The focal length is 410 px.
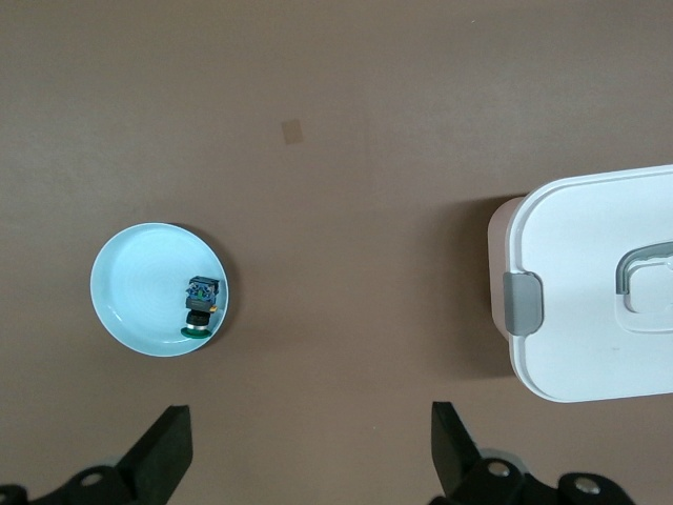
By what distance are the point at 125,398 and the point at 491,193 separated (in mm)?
593

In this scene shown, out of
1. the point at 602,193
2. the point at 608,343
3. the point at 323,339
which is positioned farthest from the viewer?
the point at 323,339

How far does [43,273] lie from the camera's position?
559 mm

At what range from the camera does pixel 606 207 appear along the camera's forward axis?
1.284 feet

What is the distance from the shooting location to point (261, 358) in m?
0.58

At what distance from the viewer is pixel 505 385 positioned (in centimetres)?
58.5

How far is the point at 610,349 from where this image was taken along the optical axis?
0.42 m

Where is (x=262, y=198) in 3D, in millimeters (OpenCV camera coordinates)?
(-103, -78, 543)

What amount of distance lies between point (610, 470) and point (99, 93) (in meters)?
0.90

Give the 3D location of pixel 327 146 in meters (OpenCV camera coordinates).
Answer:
(-0.016, -0.144, 0.532)

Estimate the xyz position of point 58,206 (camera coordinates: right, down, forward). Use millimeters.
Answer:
(-379, -68, 544)

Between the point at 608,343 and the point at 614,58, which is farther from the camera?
the point at 614,58

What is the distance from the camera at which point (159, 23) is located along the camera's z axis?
50.8 cm

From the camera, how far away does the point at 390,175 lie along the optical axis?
21.19 inches

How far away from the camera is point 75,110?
52.4cm

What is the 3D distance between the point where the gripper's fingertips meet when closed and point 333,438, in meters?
0.48

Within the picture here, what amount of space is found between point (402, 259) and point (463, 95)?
226mm

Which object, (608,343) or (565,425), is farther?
(565,425)

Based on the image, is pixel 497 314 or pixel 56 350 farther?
pixel 56 350

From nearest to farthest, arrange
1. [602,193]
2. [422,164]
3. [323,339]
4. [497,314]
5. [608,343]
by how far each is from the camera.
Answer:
[602,193], [608,343], [497,314], [422,164], [323,339]

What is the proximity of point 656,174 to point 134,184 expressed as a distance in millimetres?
597

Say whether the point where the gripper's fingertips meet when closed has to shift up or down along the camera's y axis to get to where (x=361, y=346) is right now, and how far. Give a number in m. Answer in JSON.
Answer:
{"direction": "down", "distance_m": 0.064}

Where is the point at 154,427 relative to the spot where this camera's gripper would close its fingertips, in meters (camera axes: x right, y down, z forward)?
(-0.050, -0.007, -0.033)

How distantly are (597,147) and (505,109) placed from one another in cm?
13.4

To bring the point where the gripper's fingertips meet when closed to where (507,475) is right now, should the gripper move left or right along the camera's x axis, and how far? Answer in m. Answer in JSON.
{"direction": "right", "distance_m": 0.052}

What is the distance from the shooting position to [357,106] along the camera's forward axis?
0.52m

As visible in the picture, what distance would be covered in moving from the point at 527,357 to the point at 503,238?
12.5 centimetres
